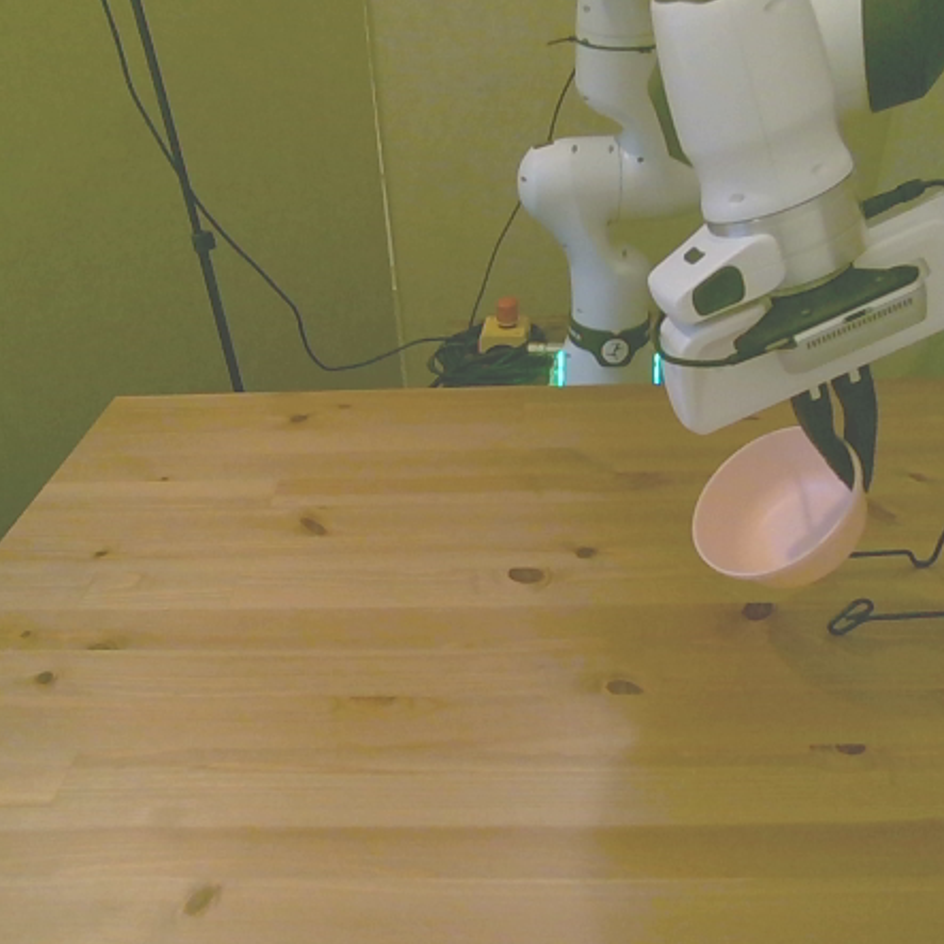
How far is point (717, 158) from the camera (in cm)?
46.3
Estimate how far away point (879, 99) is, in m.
0.511
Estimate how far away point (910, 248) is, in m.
0.503
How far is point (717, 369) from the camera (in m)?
0.523
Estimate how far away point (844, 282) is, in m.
0.497
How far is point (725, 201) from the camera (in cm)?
47.8
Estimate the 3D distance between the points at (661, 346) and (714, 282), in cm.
6.2
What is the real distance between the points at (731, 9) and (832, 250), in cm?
13.9
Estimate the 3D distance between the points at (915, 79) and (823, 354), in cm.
16.7
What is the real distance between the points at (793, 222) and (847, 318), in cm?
8.7
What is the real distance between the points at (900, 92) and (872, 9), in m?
0.054
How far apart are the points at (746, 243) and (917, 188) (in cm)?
11.7
